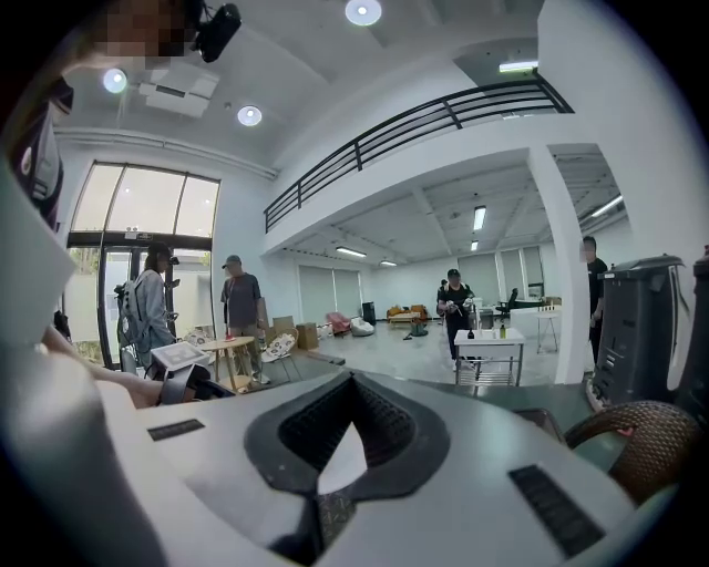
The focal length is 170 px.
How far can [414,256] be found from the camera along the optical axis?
5657 millimetres

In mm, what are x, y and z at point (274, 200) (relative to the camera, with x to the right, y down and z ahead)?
(-1928, -2077, 3437)

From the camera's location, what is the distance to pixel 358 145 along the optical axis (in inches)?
83.77

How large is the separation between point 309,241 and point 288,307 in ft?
5.887

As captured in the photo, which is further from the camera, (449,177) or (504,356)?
(449,177)

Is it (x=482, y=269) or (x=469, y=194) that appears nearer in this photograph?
(x=469, y=194)

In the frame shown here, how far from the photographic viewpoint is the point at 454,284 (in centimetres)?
216.5

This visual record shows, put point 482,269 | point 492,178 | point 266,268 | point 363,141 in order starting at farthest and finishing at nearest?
1. point 482,269
2. point 266,268
3. point 363,141
4. point 492,178

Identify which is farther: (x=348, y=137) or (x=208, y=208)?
(x=208, y=208)

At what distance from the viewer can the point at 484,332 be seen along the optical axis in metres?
1.405

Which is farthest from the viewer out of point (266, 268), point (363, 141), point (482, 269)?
point (482, 269)

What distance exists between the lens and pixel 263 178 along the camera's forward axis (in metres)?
3.701

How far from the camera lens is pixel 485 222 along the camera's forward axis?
3076 mm

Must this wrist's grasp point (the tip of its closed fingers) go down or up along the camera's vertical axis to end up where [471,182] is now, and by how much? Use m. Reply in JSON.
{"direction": "up", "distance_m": 1.600}

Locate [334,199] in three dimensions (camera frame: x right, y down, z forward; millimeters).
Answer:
(-322, -1290, 2233)

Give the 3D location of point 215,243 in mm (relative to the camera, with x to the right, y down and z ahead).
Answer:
(-3039, -1000, 2923)

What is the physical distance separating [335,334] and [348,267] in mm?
2433

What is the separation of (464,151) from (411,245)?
136.10 inches

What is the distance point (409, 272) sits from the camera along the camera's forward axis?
607.8 centimetres

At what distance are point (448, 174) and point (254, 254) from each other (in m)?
4.015

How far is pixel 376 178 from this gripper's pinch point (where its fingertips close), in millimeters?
2241

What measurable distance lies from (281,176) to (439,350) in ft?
17.648

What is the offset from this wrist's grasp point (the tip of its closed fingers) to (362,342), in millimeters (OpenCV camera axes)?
(179, 1366, 4212)

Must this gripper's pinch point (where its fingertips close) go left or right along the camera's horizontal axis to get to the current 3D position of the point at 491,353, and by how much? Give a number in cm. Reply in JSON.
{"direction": "right", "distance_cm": 126.3}

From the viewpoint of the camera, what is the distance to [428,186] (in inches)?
82.25

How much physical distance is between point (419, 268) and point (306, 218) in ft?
14.884

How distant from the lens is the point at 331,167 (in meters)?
2.484
